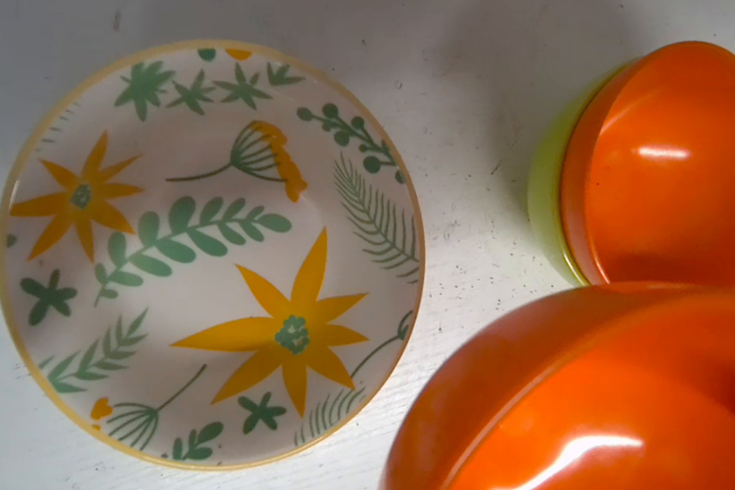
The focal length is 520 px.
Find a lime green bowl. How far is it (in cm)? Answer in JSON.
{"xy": [550, 227], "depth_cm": 24.4}
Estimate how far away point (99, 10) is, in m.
0.214
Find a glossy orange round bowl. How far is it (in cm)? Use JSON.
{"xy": [669, 185], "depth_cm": 26.8}
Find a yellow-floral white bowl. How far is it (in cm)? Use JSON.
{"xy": [210, 236], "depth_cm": 19.6}
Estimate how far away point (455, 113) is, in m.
0.268
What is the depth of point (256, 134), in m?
0.184
